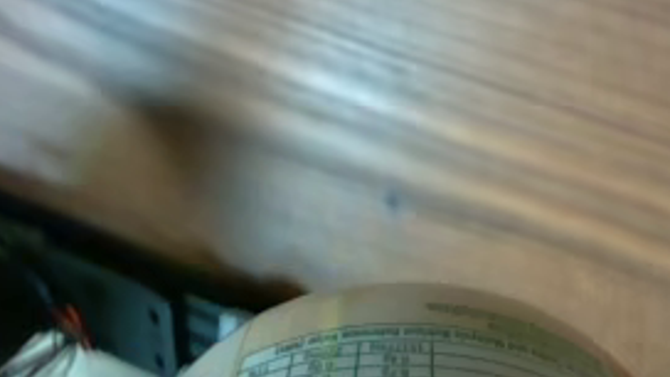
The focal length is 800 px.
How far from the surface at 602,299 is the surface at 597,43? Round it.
11 cm

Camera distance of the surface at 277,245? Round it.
37 cm

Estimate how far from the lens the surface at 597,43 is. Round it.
25 cm

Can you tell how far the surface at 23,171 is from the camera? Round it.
42 cm

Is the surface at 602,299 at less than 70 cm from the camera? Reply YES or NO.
YES

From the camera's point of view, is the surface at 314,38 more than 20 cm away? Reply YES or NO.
YES

